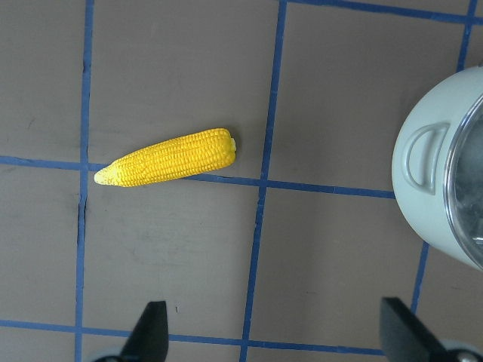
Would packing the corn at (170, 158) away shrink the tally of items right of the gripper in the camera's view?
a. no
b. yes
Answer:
a
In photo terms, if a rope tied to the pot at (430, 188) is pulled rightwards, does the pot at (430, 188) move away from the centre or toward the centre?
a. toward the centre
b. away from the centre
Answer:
b
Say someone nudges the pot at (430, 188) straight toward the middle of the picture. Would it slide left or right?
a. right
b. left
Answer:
b
